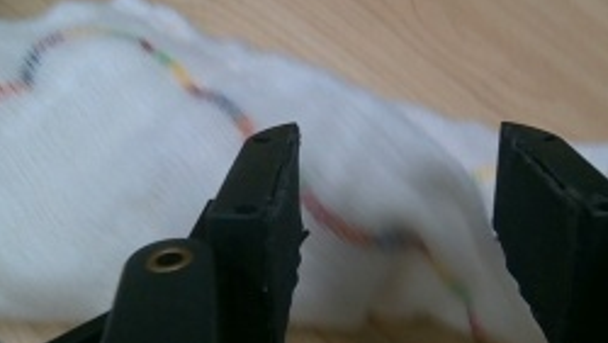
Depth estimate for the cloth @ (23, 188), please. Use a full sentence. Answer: The cloth @ (23, 188) appears at a camera distance of 0.147m.
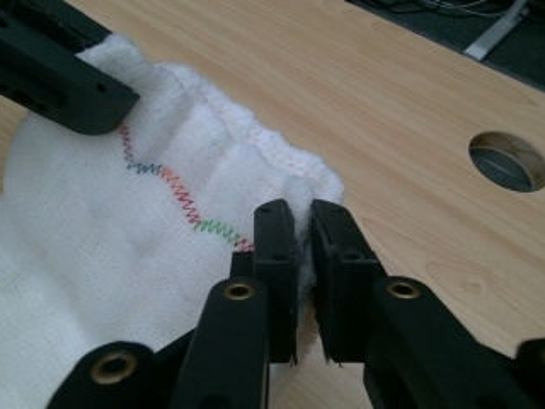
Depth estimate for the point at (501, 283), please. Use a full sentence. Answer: The point at (501, 283) appears at a camera distance of 0.186m.
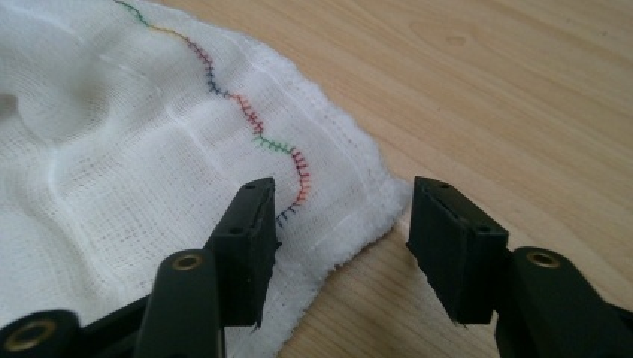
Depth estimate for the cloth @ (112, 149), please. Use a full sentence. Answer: The cloth @ (112, 149) appears at a camera distance of 0.100m.
